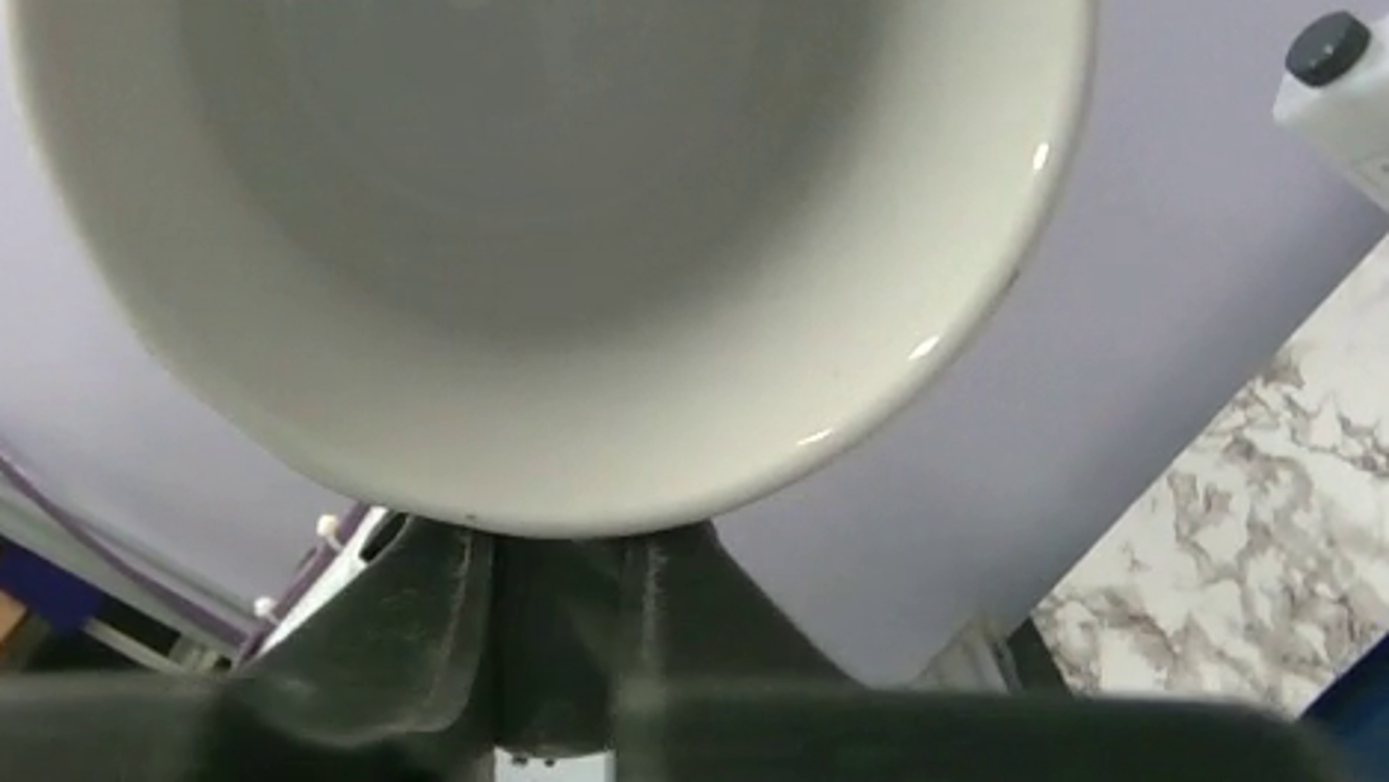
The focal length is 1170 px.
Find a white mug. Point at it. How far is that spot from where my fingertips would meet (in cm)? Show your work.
Where the fingertips would meet: at (579, 471), depth: about 14.9 cm
White mug: at (549, 7), depth: about 14.6 cm
Ahead = object depth - fingertip depth = 14.6 - 14.9 = -0.3 cm
Right of the fingertips: about -0.4 cm
Down from the fingertips: about -5.9 cm
Distance = sqrt(ahead^2 + right^2 + down^2) = sqrt((-0.3)^2 + (-0.4)^2 + (-5.9)^2) = 5.9 cm
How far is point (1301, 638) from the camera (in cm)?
59.2
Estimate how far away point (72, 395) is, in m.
0.793
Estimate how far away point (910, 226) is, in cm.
11.6
